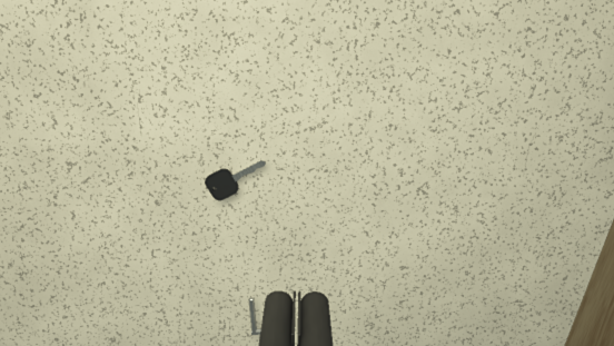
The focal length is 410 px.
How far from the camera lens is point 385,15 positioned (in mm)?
331

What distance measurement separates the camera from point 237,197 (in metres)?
0.375

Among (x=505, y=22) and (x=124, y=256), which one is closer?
(x=505, y=22)

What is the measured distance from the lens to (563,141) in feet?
1.203

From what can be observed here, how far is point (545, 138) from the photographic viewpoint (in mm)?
365

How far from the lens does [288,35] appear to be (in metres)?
0.334

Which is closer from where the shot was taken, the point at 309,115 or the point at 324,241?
the point at 309,115

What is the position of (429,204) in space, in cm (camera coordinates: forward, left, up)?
(38.2, -11.4, -2.9)

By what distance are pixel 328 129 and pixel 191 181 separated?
13.2 centimetres

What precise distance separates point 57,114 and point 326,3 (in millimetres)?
246

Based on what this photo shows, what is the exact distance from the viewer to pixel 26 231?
381mm

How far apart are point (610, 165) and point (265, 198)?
313 millimetres

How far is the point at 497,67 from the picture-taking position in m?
0.346

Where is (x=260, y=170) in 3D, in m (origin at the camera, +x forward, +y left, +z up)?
(0.368, 0.042, 0.002)

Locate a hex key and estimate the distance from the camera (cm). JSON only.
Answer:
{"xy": [253, 317], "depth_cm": 40.9}

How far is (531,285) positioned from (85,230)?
439 millimetres

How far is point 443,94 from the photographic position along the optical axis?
351mm
